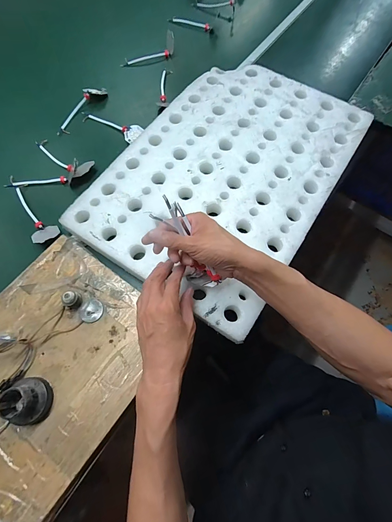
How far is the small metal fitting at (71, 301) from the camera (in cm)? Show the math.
Edges: (61, 300), (82, 300)
Real span ≈ 3.4 cm
Span in the image = 82 - 61 = 21 px
Focal length ≈ 280 px
Distance from the camera = focal length * real span / span in the image = 280 * 3.4 / 21 = 45.3 cm
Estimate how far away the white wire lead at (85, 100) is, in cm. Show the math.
Edges: (57, 134), (104, 88)
Real span ≈ 15.0 cm
Span in the image = sqrt((104 - 57)^2 + (134 - 88)^2) = 66 px
Distance from the camera = focal length * real span / span in the image = 280 * 15.0 / 66 = 63.6 cm
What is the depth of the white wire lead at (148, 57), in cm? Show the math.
Edges: (122, 67), (172, 31)
Real span ≈ 15.4 cm
Span in the image = sqrt((172 - 122)^2 + (67 - 31)^2) = 62 px
Distance from the camera = focal length * real span / span in the image = 280 * 15.4 / 62 = 69.5 cm
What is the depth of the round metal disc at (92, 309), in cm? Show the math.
Edges: (78, 310), (103, 310)
Real span ≈ 4.1 cm
Span in the image = 103 - 78 = 25 px
Distance from the camera = focal length * real span / span in the image = 280 * 4.1 / 25 = 45.9 cm
